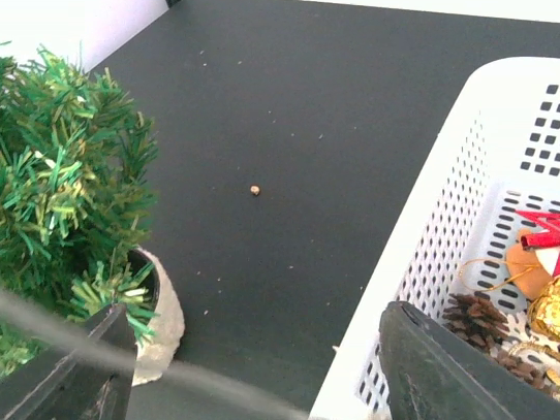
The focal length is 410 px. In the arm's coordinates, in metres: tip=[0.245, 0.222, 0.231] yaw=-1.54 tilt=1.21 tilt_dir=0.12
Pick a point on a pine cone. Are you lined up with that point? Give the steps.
Pine cone: at (475, 321)
Where the gripper would land if it went straight down: below the picture
Offset right in the picture ≈ 0.101 m
Offset up in the picture ≈ 0.070 m
Picture right, in the arm's axes = (cos(yaw), sin(yaw)) = (cos(-1.54), sin(-1.54)) = (0.031, -1.000)
Picture up, in the arm's axes = (-sin(yaw), cos(yaw)) = (1.000, 0.031)
Move = offset right × picture right + offset up × picture up = 0.101 × (0.031, -1.000) + 0.070 × (1.000, 0.031) = (0.073, -0.099) m
Target = tip + move = (0.245, 0.222) + (0.073, -0.099) = (0.318, 0.123) m
Length of the move = √(0.073² + (-0.099)²) = 0.123 m
Lined up (within 0.02 m)? 0.123 ≥ 0.02, so no
